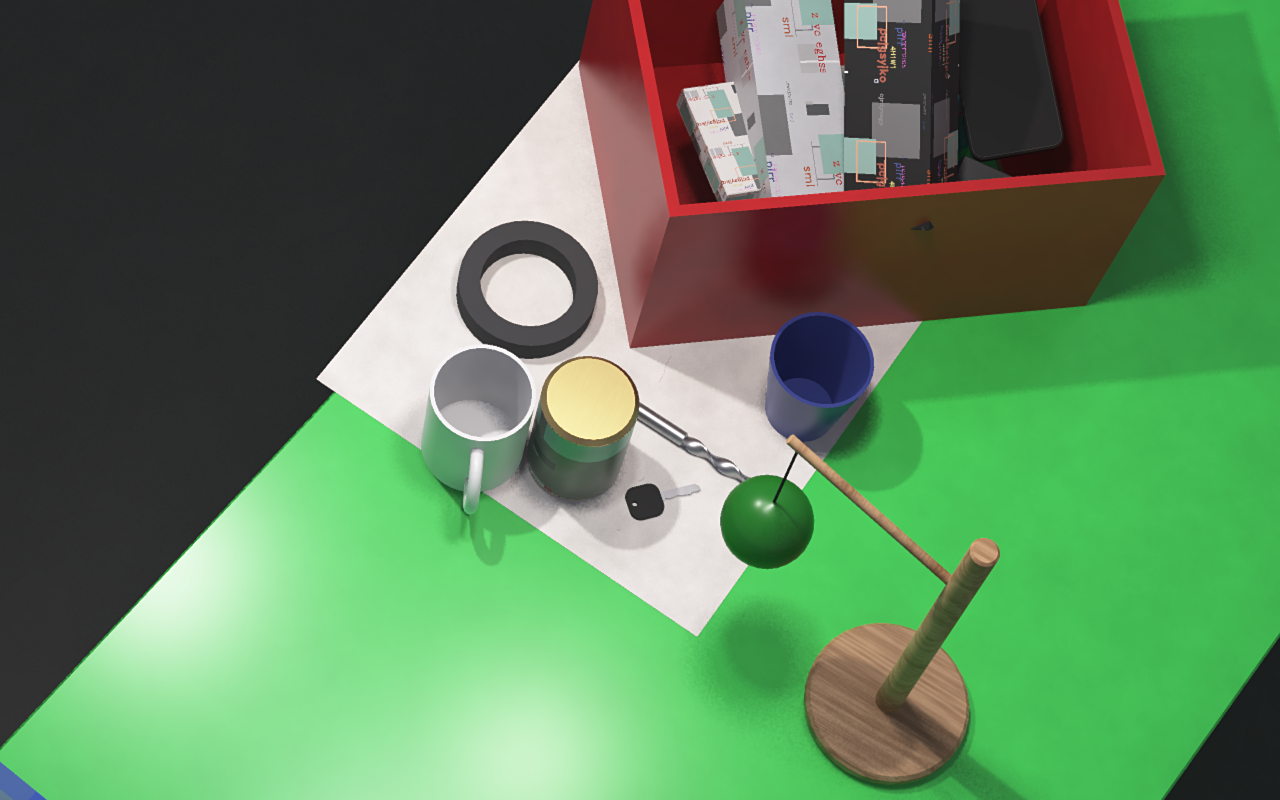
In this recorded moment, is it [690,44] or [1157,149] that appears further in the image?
[690,44]

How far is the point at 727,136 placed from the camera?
2.244m

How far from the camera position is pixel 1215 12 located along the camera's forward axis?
2515 millimetres

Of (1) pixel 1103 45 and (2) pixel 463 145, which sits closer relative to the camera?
(1) pixel 1103 45

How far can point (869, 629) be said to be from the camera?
2215 millimetres

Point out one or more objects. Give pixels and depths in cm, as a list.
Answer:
- can [582,427]: 214.7 cm

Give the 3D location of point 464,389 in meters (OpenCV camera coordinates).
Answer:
(-0.135, -0.008, 2.241)

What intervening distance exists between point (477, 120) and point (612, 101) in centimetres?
118.2

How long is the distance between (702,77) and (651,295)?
10.72 inches

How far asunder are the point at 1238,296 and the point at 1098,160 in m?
0.201

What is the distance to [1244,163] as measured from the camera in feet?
8.051

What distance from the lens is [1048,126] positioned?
2280 mm

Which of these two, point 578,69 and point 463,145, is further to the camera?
point 463,145

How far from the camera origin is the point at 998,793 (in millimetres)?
2189

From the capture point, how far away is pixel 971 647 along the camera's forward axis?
7.335 feet

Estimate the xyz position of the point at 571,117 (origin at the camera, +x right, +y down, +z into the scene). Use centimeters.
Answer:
(-5.6, -23.1, 238.4)

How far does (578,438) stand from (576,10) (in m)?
1.468

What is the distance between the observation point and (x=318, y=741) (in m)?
2.135
